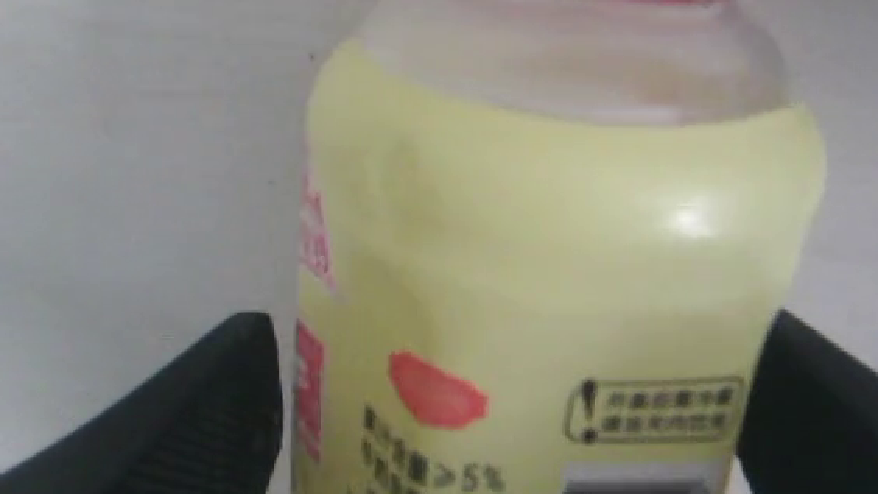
Prompt: Up-down offset from the TCP line to the yellow bottle @ (565, 179), per the wrist camera?
Response: up by 0.045 m

Prompt: what's the side-to-side gap from the fingers to the yellow bottle @ (565, 179)
Response: right by 0.005 m

Prompt: What's the z-distance of the yellow bottle @ (565, 179) from the camera?
Response: ~0.074 m

